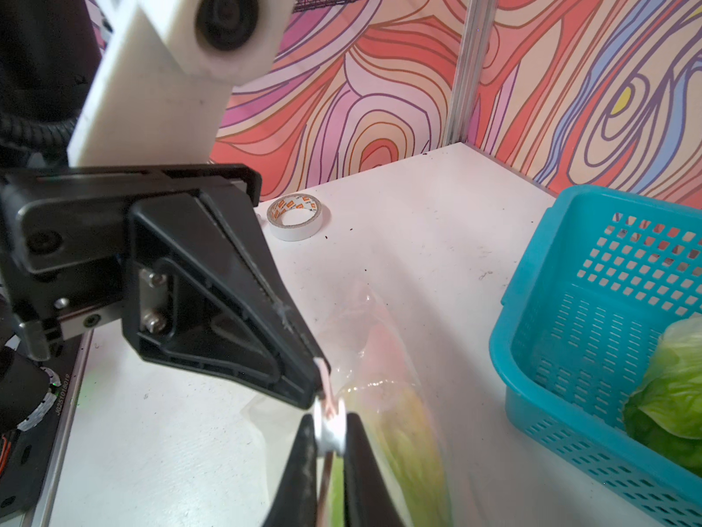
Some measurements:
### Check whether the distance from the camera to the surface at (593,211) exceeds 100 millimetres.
Yep.

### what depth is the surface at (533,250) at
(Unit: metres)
Its depth is about 0.282 metres.

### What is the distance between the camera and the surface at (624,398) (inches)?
It's roughly 11.6 inches from the lens.

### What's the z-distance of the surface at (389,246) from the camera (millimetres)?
About 448 millimetres from the camera.

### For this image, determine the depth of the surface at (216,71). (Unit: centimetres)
Roughly 9.5 centimetres from the viewpoint.

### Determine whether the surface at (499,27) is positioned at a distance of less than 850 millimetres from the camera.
Yep.

